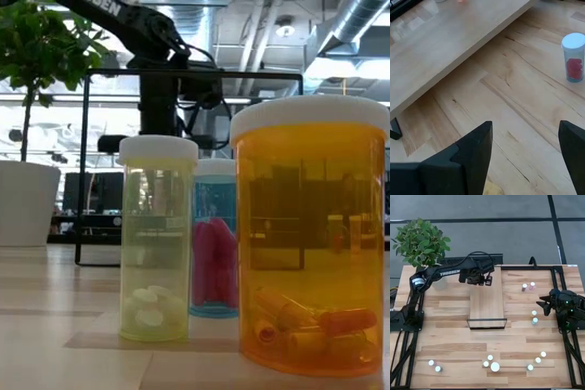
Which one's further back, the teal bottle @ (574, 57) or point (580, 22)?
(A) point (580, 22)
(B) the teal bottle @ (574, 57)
A
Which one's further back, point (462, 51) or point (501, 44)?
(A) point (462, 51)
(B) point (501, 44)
B
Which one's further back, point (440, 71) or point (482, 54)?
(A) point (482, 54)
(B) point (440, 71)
A
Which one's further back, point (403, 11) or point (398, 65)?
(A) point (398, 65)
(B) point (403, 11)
B
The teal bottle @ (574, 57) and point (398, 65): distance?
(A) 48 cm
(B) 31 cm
B
